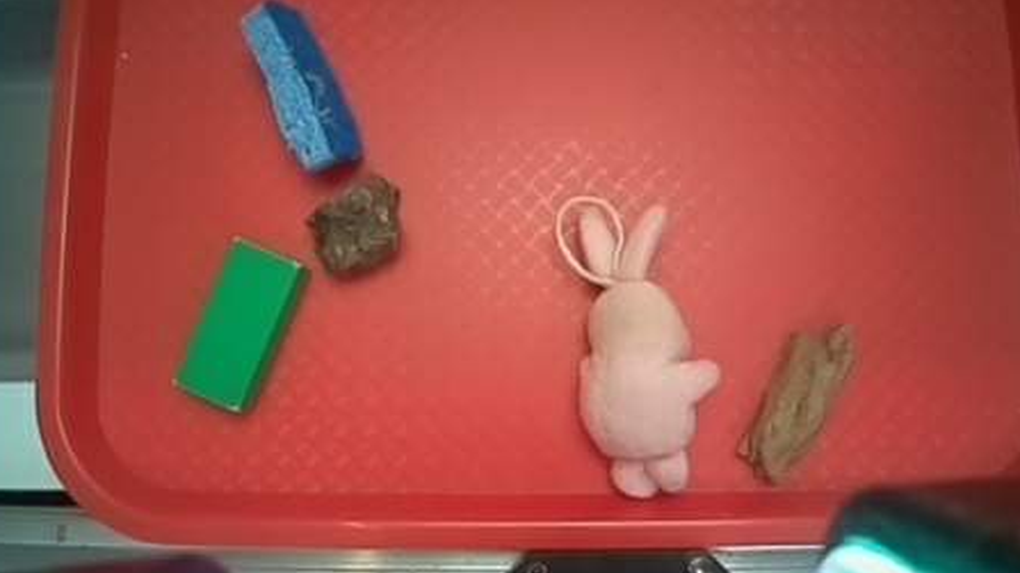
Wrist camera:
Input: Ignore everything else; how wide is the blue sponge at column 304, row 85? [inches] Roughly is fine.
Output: about 1 inch
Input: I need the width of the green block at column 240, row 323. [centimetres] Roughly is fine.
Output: about 3 centimetres
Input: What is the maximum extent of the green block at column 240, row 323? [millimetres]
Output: about 61 millimetres
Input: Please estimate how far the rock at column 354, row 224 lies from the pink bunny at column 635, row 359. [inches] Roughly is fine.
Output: about 4 inches
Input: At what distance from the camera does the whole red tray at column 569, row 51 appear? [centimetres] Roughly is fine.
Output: about 30 centimetres
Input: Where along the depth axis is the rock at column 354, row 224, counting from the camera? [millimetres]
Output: about 270 millimetres
